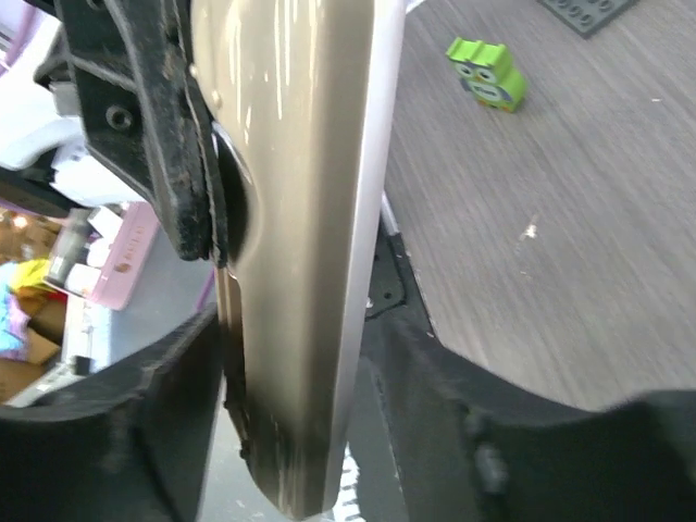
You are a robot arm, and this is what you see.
Need depth of the point at (551, 347) from the camera.
339 mm from the camera.
Does the point at (409, 429) appear deeper in the image than the point at (38, 295)? Answer yes or no.
No
Does the gap between the lens and the point at (322, 90) exceed 150 mm? Answer yes or no.
No
What distance is the point at (521, 177) from the camera at?
Estimated at 397 mm.
Let me check the distance from the point at (208, 125) to the point at (36, 349).
Just about 2682 mm.
Please report the distance between the lens and the point at (208, 125).
It's roughly 79 mm from the lens.
